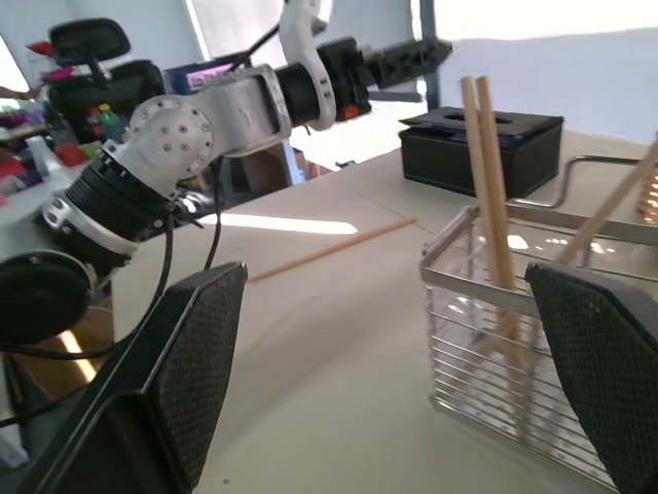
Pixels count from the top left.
distance from camera to the point at column 173, row 288?
approx. 7.8 centimetres

From the camera, how far is the point at column 32, row 307?
approx. 25.2 centimetres

Is the point at column 570, row 386 located more distant from the camera compared to the point at column 78, row 258?
no

Tell me the distance between the camera and the point at column 539, row 469.
approx. 25.1 centimetres

What is the depth value of the point at column 443, row 443?
approx. 28.1 centimetres

distance from camera to the point at column 486, row 433?
approx. 27.8 centimetres

